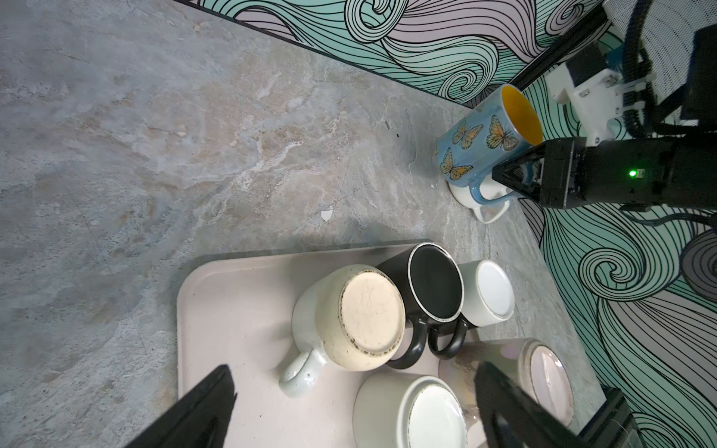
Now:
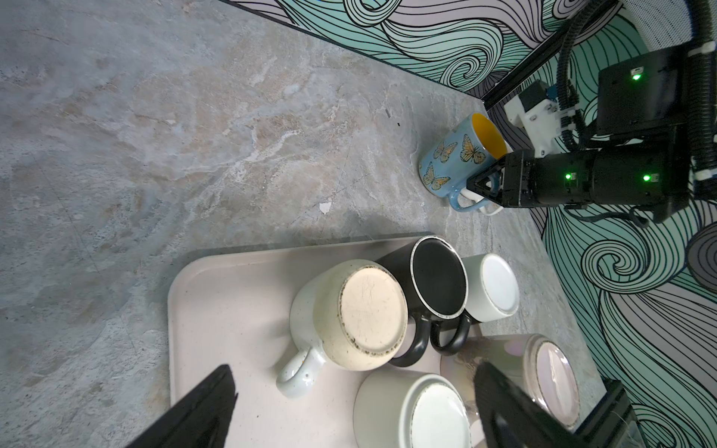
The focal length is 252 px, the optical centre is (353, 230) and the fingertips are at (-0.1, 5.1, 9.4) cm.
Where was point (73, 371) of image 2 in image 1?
[87, 369]
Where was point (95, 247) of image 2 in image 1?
[109, 252]
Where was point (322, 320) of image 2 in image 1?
[323, 321]
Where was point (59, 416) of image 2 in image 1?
[73, 412]
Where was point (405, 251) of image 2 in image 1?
[403, 257]
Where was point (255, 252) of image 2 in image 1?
[260, 257]
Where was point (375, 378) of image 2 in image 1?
[374, 380]
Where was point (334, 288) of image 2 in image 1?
[334, 291]
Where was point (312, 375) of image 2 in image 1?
[314, 375]
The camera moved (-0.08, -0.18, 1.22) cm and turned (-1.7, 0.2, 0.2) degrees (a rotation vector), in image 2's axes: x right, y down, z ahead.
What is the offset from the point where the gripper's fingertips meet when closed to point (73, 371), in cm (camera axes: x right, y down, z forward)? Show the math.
In image 1: (87, 369)
Lens distortion: small
Corrected for the turn = (87, 369) rotated by (1.7, -0.2, -0.2) degrees = (90, 361)
Parallax in x = 90 - 73 = 17 px
Pixels from centre = 90 - 353 = -263 px
Depth = (focal length * move right - pixels from centre * move ahead) / parallax = (252 * (-0.08) - (-263) * 1.22) / 17 = (-20.16 - (-320.86)) / 17 = 300.7 / 17 = 17.7 cm
Right of the camera ~ -19.8 cm
Down from the camera ~ 9.3 cm
From the fingertips = (right, down, depth) - fingertips = (-19.8, 9.3, 17.7) - (-0.1, 5.1, 9.4) = (-19.7, 4.2, 8.3) cm
Between the fingers? no
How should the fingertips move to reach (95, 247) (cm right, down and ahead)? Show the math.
In image 1: (109, 252)
Lens distortion: small
Corrected for the turn = (109, 252) rotated by (1.7, -0.2, -0.2) degrees = (108, 245)
Parallax in x = 108 - 95 = 13 px
Pixels from centre = 108 - 353 = -245 px
Depth = (focal length * move right - pixels from centre * move ahead) / parallax = (252 * (-0.08) - (-245) * 1.22) / 13 = (-20.16 - (-298.9)) / 13 = 278.74 / 13 = 21.4 cm
Right of the camera ~ -22.0 cm
Down from the camera ~ 1.3 cm
From the fingertips = (right, down, depth) - fingertips = (-22.0, 1.3, 21.4) - (-0.1, 5.1, 9.4) = (-21.9, -3.8, 12.0) cm
Between the fingers? no
